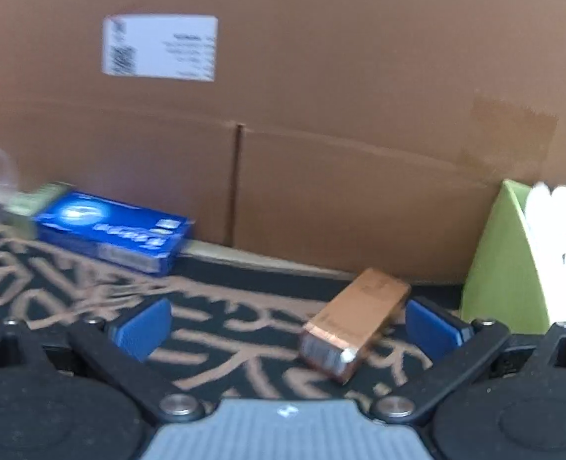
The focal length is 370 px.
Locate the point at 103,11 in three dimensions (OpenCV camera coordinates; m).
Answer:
(-0.104, -0.123, 0.166)

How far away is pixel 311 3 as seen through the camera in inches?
6.26

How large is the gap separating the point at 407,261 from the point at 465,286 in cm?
5.1

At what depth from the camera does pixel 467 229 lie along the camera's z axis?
0.714ft

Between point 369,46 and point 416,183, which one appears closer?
point 369,46

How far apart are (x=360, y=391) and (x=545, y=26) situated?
0.231 meters

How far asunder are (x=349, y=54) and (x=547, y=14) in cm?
12.3

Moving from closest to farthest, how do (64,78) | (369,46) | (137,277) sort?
(369,46) → (64,78) → (137,277)

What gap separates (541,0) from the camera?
0.451 ft

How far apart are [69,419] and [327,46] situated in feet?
0.603

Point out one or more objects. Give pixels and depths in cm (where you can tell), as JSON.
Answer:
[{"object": "light-green tray", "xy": [514, 264]}, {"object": "small copper-coloured box", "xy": [355, 324], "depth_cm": 20.2}]

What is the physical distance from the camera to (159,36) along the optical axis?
0.569 ft

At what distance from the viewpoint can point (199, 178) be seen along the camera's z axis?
0.216 m

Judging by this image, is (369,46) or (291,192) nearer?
(369,46)

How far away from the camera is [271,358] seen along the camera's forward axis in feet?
0.654

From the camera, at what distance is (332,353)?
18.7 cm

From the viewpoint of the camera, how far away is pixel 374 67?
0.174m

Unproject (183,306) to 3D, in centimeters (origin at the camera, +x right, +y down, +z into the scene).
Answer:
(-6.2, 4.8, 22.2)
